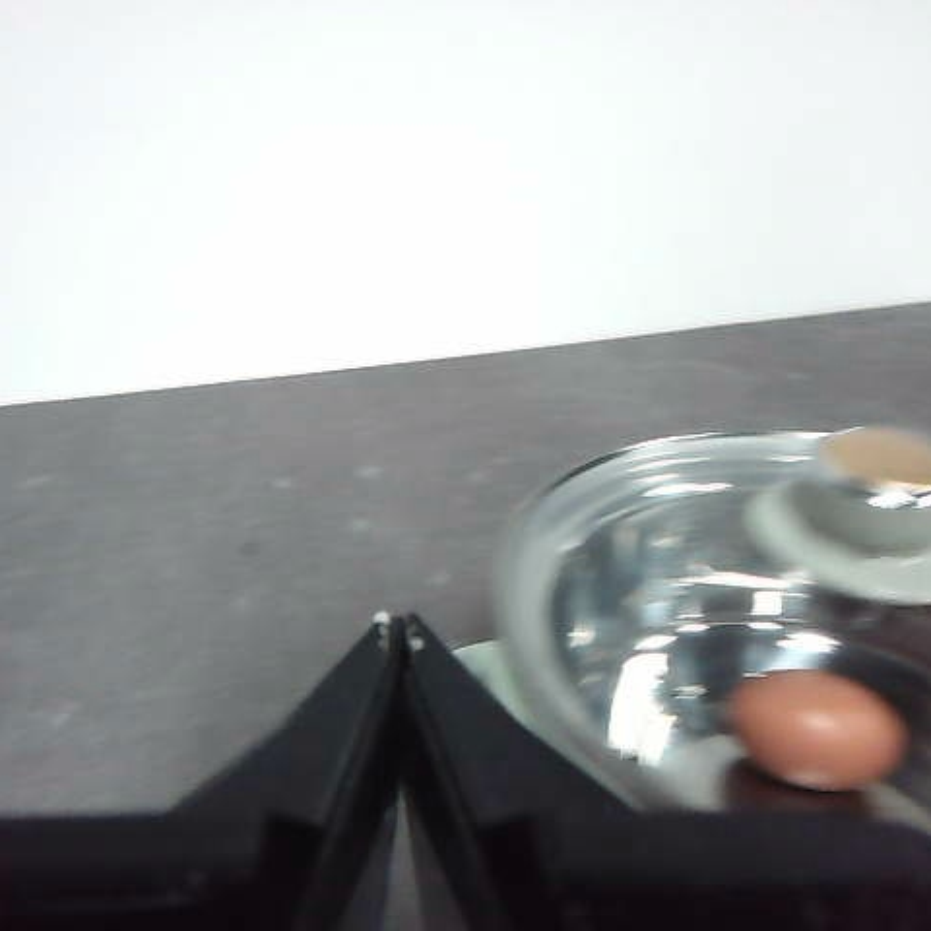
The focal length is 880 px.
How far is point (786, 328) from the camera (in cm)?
79.8
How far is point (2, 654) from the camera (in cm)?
49.2
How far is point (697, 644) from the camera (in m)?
0.406
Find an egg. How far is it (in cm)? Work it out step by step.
Position in the image: (813, 728)
Opposite edges: (818, 672), (818, 788)
Apparent size = 788 - 672 = 116 px
Physical size: about 4.2 cm
Distance from the camera = focal length * physical size / apparent size = 880 * 4.2 / 116 = 31.9 cm
